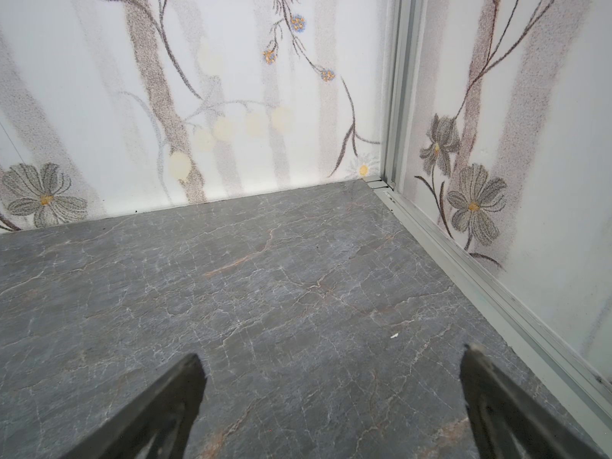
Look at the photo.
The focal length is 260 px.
Let me know the depth of the spot at pixel [456, 350].
=> Approx. 0.216 m
Let me know the depth of the spot at pixel [126, 307].
=> Approx. 0.289 m
Let me know the depth of the spot at pixel [580, 240].
=> Approx. 0.221 m
Let me know the depth of the spot at pixel [236, 415].
=> Approx. 0.198 m
Let me know the depth of the spot at pixel [69, 265].
=> Approx. 0.351 m
Let me know the depth of the spot at pixel [549, 132].
=> Approx. 0.229 m
